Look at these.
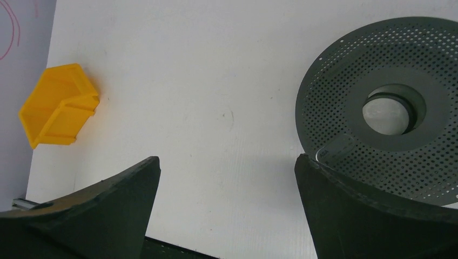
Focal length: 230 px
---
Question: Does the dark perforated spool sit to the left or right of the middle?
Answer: Right.

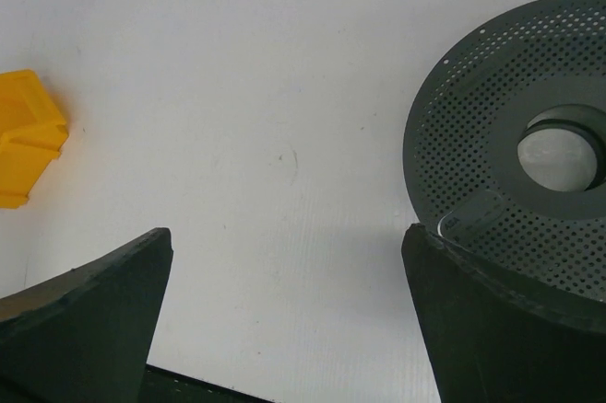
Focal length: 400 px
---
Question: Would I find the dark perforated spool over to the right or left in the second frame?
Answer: Right.

